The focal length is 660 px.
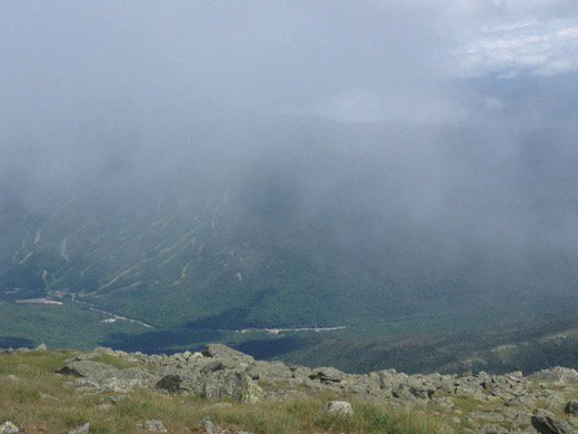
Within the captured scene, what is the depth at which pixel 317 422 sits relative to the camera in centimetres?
3193

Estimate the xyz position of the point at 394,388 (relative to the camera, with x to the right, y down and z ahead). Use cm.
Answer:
(1132, 1922, 7462)

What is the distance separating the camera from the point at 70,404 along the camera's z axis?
3330 cm

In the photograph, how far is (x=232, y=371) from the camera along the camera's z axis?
42854mm

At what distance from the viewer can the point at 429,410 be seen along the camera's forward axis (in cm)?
6071

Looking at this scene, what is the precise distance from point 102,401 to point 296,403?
1062 centimetres

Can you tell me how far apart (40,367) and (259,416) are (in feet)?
101

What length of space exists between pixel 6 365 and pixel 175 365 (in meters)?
18.4

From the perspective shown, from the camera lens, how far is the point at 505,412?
225 feet

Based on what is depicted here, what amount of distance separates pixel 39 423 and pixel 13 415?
178cm

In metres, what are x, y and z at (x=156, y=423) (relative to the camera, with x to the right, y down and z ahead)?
(-6.29, 9.80, 30.14)

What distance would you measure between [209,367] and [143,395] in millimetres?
21682

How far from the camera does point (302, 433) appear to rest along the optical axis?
30540 millimetres

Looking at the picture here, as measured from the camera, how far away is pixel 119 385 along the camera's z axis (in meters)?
43.0

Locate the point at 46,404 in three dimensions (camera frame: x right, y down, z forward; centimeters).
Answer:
(-1283, 997, 3299)

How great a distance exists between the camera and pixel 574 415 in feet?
250

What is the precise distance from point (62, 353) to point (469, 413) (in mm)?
45617

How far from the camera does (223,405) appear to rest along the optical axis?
35.3 m
